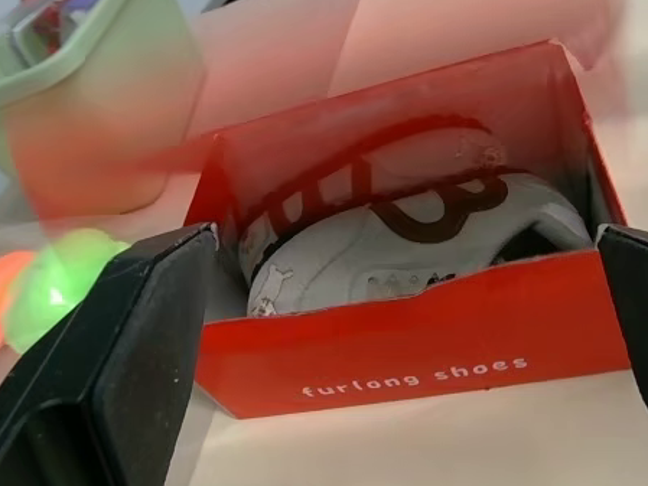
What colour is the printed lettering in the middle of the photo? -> White
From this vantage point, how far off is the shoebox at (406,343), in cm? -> 22.9cm
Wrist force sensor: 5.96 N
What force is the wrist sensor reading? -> 5.96 N
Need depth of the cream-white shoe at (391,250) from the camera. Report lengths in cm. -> 25.6cm
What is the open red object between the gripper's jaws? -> A shoebox
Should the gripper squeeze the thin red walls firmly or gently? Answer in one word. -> Gently
